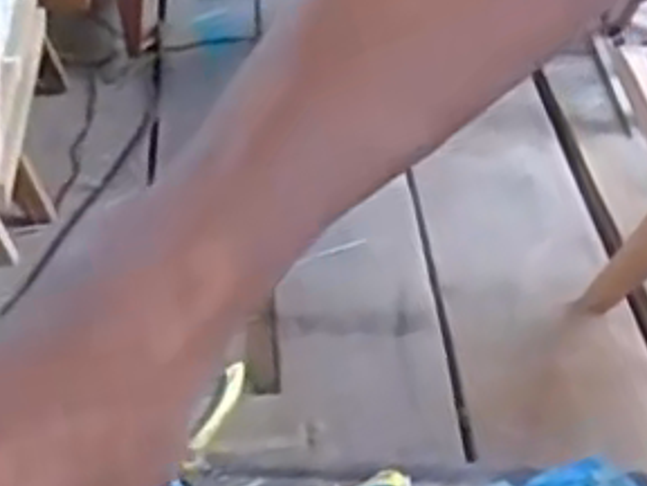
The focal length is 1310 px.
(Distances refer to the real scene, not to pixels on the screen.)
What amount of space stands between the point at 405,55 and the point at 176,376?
122 millimetres

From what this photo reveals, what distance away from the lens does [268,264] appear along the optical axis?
39.9cm

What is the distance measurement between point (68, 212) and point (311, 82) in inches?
75.90

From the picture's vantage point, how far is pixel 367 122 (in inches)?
16.06

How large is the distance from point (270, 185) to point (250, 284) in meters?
0.031

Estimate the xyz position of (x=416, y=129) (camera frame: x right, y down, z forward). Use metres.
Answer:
(0.029, -0.036, 0.415)

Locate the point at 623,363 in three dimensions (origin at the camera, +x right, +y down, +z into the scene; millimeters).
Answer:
(470, 189, 2068)

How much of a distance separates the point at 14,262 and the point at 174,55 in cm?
81.9

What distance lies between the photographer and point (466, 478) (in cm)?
79.5

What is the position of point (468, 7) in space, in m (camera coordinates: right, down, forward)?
(0.045, -0.073, 0.409)

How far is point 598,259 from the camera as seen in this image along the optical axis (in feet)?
8.110

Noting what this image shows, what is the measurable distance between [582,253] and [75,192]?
3.100 ft

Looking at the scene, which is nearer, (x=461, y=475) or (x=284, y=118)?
(x=284, y=118)

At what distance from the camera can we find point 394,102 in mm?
409

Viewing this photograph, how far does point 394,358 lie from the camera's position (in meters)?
1.932

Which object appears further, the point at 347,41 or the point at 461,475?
the point at 461,475

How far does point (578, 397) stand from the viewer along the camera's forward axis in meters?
2.024

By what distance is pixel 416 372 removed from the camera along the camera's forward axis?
1.946m

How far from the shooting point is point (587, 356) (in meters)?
2.068
